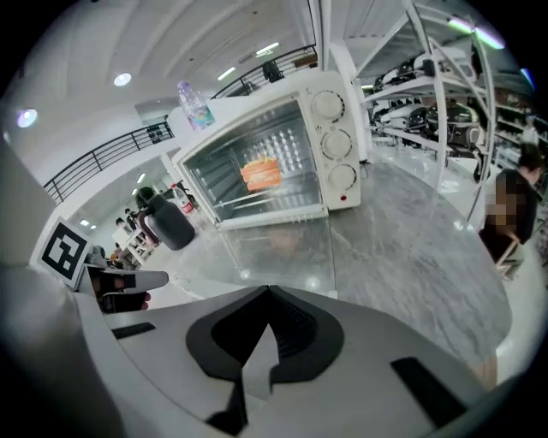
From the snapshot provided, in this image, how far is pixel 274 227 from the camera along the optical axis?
33.8cm

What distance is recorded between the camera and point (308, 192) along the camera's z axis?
0.37m

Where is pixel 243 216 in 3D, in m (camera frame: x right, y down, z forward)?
(-0.086, -0.015, 0.399)

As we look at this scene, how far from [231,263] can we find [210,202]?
200mm

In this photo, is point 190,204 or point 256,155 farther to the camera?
point 190,204

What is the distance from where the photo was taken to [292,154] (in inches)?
16.92

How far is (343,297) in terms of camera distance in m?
0.15

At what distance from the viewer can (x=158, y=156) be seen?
3125mm

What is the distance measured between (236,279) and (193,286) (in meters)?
0.13

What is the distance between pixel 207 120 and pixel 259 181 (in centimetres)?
22.5

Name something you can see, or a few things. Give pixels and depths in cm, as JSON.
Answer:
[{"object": "oven", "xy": [265, 162], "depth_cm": 29.3}]

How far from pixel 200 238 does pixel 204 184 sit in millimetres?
212

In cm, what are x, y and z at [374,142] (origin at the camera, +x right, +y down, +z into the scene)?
(219.3, -166.0, 202.5)

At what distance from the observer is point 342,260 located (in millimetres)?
191

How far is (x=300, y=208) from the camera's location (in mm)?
303

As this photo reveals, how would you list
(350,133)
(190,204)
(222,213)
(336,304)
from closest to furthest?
(336,304) → (350,133) → (222,213) → (190,204)

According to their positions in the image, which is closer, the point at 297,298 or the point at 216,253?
the point at 297,298

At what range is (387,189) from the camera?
10.98 inches
